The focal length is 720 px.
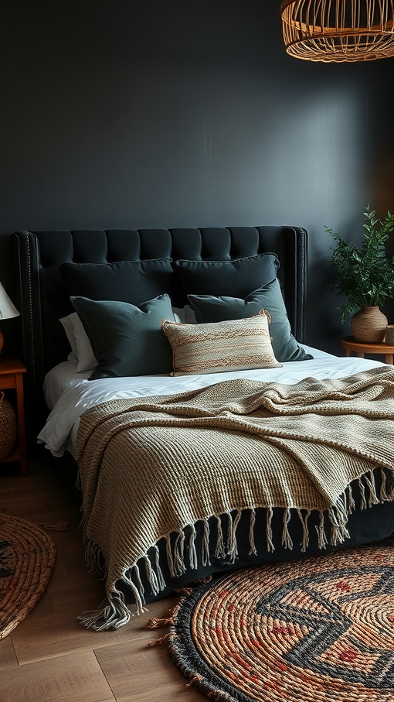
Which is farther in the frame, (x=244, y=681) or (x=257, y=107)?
(x=257, y=107)

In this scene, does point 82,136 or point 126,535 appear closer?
point 126,535

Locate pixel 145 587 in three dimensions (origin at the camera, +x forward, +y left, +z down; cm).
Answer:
(253, 18, 82)

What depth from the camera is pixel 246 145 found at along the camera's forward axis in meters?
4.66

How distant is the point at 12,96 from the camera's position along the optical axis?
13.4ft

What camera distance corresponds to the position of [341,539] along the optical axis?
2.65 meters

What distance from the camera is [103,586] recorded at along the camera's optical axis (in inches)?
108

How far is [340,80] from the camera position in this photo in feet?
15.8

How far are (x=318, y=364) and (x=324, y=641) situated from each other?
1.92 meters

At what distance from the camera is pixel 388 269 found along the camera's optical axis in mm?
4663

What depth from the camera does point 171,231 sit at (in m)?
4.41

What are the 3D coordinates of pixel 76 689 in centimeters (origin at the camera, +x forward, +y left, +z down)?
(214, 36, 99)

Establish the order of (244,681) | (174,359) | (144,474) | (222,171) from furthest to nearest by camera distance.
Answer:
(222,171) → (174,359) → (144,474) → (244,681)

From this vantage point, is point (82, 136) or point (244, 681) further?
point (82, 136)

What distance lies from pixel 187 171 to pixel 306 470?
2526 millimetres

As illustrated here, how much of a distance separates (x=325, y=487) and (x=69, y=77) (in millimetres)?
2896

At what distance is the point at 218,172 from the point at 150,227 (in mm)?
577

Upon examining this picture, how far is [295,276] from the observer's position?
15.4 ft

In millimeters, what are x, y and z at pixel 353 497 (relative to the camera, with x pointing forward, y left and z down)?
(2687, -577, 539)

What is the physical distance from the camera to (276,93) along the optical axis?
4.68 m

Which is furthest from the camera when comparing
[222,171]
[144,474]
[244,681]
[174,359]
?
[222,171]

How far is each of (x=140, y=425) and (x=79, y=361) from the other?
1.16 meters

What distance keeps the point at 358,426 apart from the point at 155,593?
1008mm
